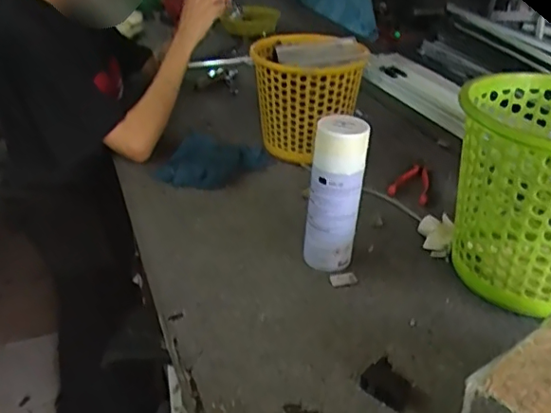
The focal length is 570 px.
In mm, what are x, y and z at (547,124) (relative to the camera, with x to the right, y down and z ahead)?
(382, -115, 803)

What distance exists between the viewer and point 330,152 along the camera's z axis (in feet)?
2.31

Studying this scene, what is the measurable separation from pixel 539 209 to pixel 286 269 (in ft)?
1.10

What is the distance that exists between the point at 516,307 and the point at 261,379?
0.34m

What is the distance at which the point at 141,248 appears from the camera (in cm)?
85.6

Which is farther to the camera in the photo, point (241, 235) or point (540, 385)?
point (241, 235)

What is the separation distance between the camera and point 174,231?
2.854ft

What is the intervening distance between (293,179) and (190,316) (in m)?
0.38

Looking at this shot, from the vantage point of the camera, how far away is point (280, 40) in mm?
1090

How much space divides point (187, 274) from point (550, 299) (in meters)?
0.46

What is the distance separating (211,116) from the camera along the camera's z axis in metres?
1.22

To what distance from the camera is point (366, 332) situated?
69.8 cm

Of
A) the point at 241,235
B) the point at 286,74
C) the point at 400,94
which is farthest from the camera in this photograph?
the point at 400,94

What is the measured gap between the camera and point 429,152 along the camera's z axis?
1.14m

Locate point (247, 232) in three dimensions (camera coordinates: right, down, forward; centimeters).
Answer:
(-4.4, 4.0, 87.2)

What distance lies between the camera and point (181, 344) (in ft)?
2.17

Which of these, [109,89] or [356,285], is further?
[109,89]

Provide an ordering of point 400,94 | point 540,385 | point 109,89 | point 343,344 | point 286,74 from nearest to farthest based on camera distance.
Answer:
point 540,385 < point 343,344 < point 286,74 < point 109,89 < point 400,94

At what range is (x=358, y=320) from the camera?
716 mm

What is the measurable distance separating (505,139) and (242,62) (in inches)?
42.80

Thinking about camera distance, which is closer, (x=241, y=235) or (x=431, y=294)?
(x=431, y=294)

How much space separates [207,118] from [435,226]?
0.55 m

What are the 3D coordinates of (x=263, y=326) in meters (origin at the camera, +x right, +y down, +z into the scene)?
(-0.015, 0.149, 0.709)
